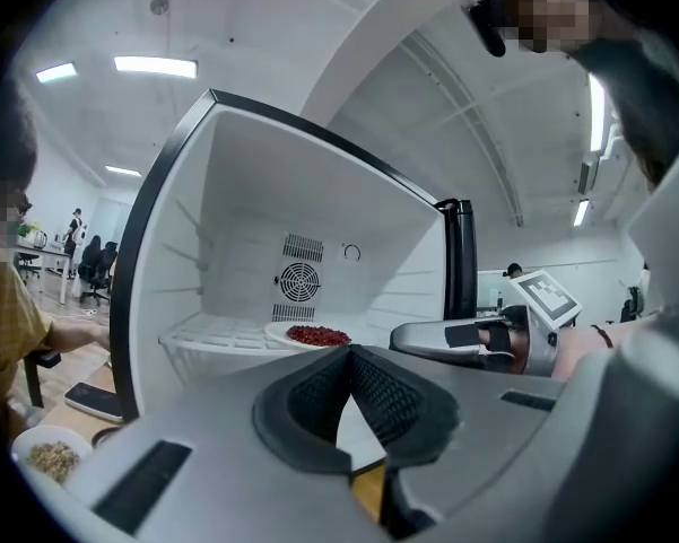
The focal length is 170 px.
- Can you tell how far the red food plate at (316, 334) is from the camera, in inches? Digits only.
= 8.2
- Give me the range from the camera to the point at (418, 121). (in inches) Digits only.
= 68.1
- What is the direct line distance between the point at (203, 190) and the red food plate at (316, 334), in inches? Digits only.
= 8.7
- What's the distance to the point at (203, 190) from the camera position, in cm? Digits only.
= 15.7
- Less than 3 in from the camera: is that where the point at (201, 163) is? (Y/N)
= N
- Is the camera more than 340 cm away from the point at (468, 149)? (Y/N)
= N
